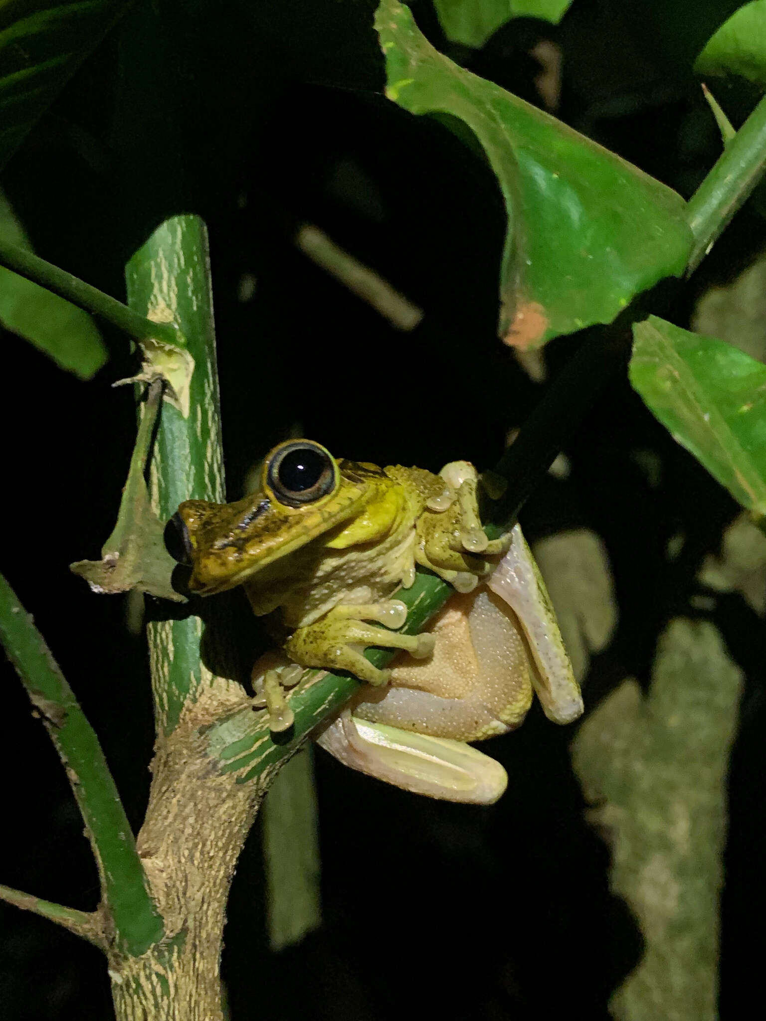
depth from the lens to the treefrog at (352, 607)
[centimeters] 17.1 centimeters.
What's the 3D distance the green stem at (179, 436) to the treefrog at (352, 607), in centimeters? 3.6 centimeters.
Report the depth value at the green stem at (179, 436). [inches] 6.0 inches.
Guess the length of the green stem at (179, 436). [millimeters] 64 millimeters.
